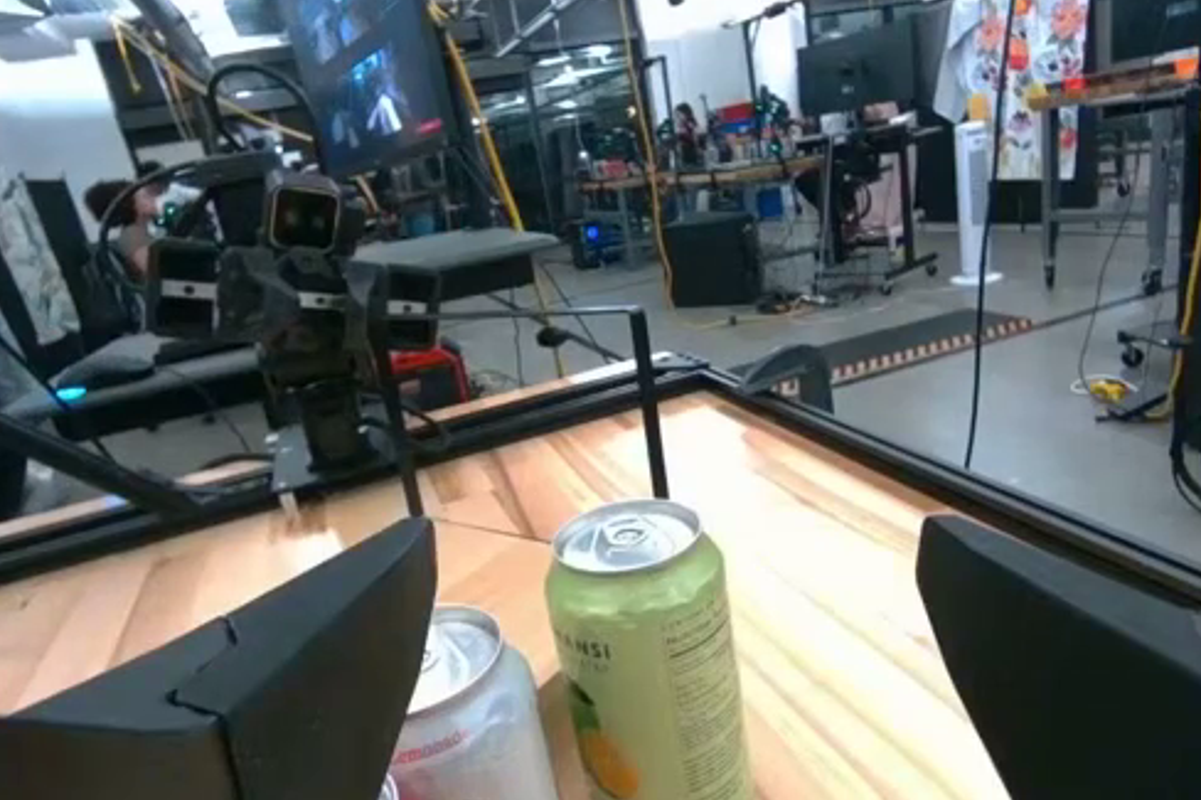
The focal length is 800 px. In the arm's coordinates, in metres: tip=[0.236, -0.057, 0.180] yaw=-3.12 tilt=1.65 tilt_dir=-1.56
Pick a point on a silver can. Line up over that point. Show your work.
Silver can: at (473, 764)
Where the gripper would land: below the image
Error right in the image: about -0.065 m
Error up in the image: about 0.082 m
Image right, in the arm's axes = (cos(yaw), sin(yaw)) = (cos(-3.12), sin(-3.12)) = (-1.000, -0.022)
Image up, in the arm's axes = (-sin(yaw), cos(yaw)) = (0.022, -1.000)
Move = error right * image right + error up * image up = -0.065 * (-1.000, -0.022) + 0.082 * (0.022, -1.000) = (0.067, -0.081) m
Goal = tip + move = (0.236, -0.057) + (0.067, -0.081) = (0.303, -0.138) m
Length of the move = sqrt(0.067^2 + (-0.081)^2) = 0.105 m
Lined up to begin with (within 0.02 m)? 0.105 >= 0.02, so no
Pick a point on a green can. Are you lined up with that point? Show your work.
Green can: at (636, 579)
Where the gripper would land: below the image
Error right in the image: about -0.016 m
Error up in the image: about 0.136 m
Image right, in the arm's axes = (cos(yaw), sin(yaw)) = (cos(-3.12), sin(-3.12)) = (-1.000, -0.022)
Image up, in the arm's axes = (-sin(yaw), cos(yaw)) = (0.022, -1.000)
Move = error right * image right + error up * image up = -0.016 * (-1.000, -0.022) + 0.136 * (0.022, -1.000) = (0.019, -0.136) m
Goal = tip + move = (0.236, -0.057) + (0.019, -0.136) = (0.255, -0.193) m
Length of the move = sqrt(0.019^2 + (-0.136)^2) = 0.137 m
Lined up (within 0.02 m)? 0.137 >= 0.02, so no
